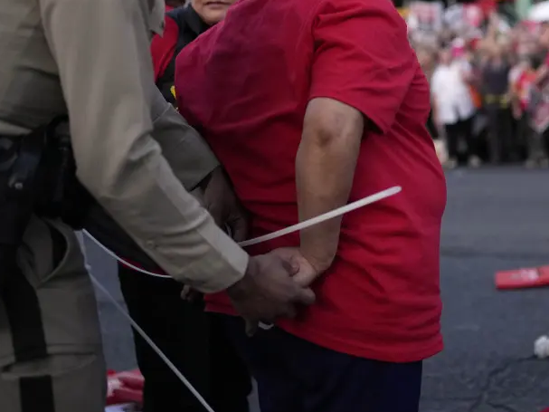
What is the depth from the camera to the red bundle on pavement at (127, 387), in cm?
465.2
